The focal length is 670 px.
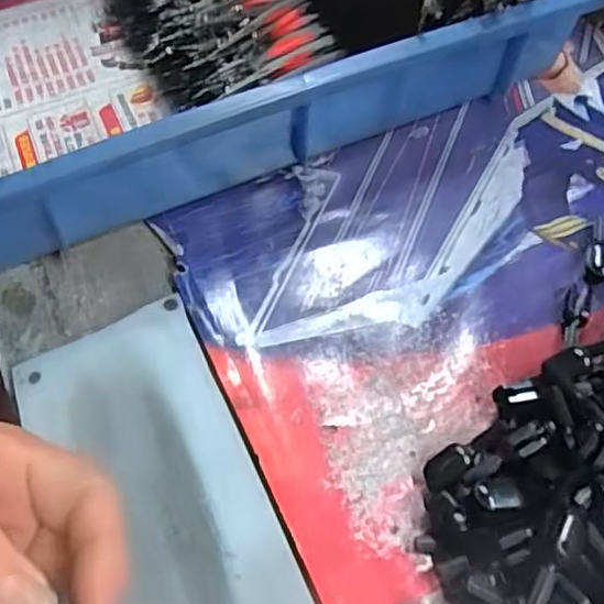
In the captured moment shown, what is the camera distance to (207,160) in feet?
1.20

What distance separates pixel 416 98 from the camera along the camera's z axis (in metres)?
0.41

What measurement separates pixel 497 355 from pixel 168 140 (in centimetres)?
20.1

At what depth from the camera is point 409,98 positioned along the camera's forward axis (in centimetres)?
40.9

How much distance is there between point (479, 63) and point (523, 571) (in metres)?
0.28

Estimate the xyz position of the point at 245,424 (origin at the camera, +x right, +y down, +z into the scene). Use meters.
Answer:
(-0.028, 0.056, 0.334)

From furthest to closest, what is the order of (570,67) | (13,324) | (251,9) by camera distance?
(570,67) → (251,9) → (13,324)

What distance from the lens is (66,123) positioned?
43.6 centimetres

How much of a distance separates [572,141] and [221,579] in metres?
0.33

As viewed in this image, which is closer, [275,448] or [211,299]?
[275,448]

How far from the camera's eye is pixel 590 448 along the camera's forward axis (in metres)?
0.30

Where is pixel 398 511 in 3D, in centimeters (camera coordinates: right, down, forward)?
(4.2, 9.0, 32.1)

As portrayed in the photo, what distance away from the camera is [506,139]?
1.423 feet

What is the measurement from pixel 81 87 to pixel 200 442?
273mm

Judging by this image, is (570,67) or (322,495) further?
(570,67)

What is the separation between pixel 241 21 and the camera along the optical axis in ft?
1.32

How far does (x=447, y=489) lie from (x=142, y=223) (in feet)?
0.72

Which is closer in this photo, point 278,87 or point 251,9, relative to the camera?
point 278,87

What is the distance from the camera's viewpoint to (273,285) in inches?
14.79

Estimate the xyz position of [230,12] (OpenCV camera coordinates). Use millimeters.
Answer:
(-45, -184, 403)

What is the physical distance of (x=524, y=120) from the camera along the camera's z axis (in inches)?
17.45

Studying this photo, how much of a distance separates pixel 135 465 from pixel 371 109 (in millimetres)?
238

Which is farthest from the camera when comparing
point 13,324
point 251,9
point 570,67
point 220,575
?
point 570,67
